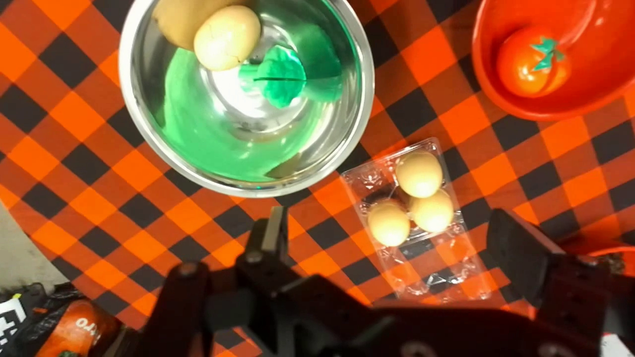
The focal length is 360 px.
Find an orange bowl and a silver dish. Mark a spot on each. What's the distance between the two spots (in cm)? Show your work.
Orange bowl: pixel (607, 65), depth ≈ 32.7 cm
Silver dish: pixel (237, 188), depth ≈ 33.7 cm
Gap across the image ≈ 35.2 cm
Depth gap = 33.7 - 32.7 = 1.0 cm
Straight-line distance = sqrt(gap across the image^2 + depth gap^2) = sqrt(35.2^2 + 1.0^2) = 35.2 cm
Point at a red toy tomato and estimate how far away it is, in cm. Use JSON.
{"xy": [529, 62], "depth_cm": 30.4}
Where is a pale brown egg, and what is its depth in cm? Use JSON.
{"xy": [228, 36], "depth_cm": 30.2}
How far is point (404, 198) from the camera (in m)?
0.390
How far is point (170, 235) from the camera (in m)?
0.462
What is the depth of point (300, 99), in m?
0.356
